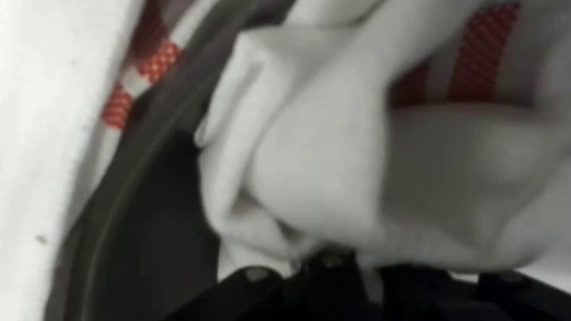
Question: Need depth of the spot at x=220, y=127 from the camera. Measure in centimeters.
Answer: 14.0 centimeters

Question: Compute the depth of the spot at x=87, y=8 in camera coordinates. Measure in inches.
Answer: 4.9 inches

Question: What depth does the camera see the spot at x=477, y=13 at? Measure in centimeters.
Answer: 13.7 centimeters

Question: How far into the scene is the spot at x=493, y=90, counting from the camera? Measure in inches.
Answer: 5.6 inches

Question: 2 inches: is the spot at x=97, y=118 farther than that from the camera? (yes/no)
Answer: yes

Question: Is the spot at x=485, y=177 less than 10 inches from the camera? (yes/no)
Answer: yes

